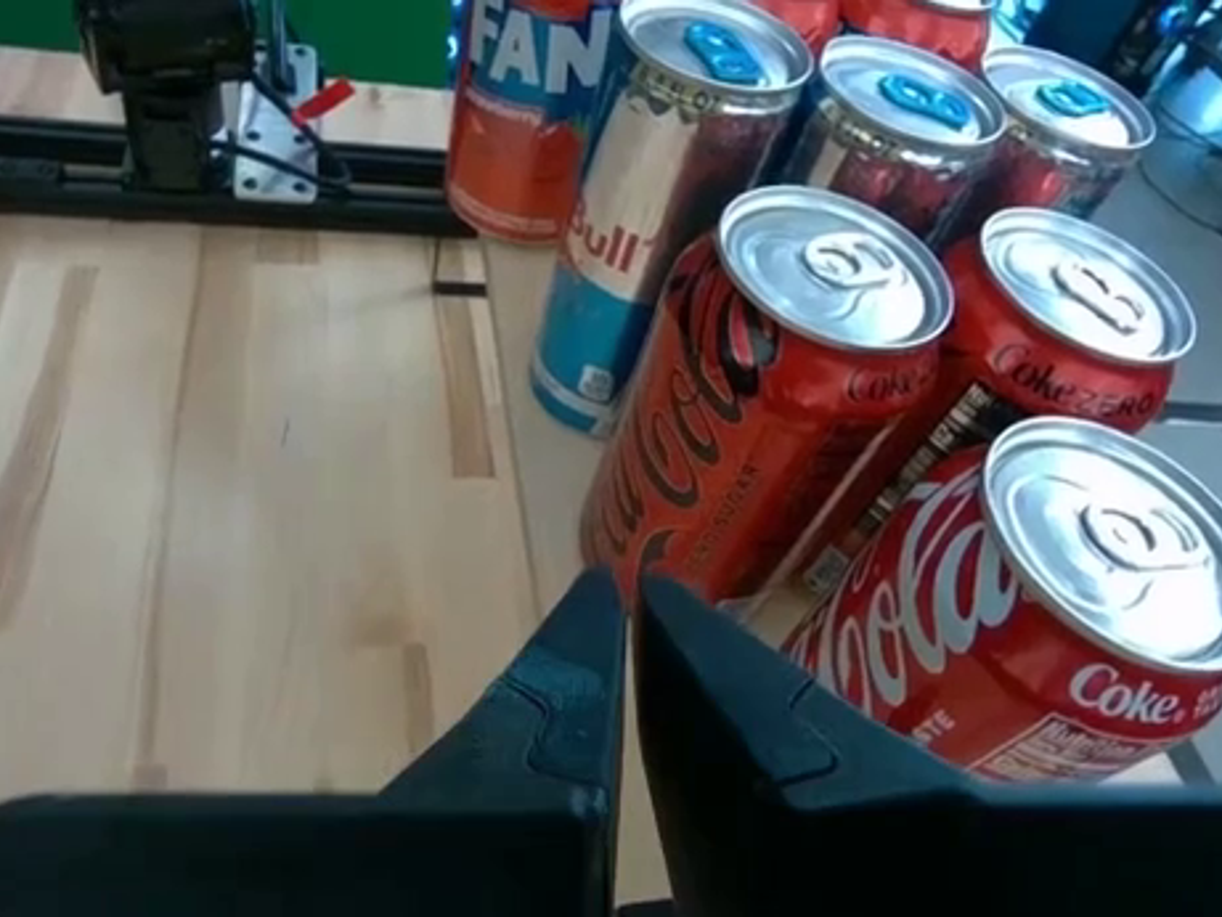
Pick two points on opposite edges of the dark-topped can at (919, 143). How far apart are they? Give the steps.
True span: about 4.9 cm
Endpoints: (810, 96), (983, 171)
Span in the image = sqrt((983 - 810)^2 + (171 - 96)^2) = 189 px
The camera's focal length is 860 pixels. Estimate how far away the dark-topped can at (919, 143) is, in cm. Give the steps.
Distance = focal length * true span / span in the image = 860 * 4.9 / 189 = 22.3 cm
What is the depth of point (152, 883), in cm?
3.4
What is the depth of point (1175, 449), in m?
1.957
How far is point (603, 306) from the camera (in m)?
0.260
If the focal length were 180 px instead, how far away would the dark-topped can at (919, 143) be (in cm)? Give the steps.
Distance = focal length * true span / span in the image = 180 * 4.9 / 189 = 4.7 cm
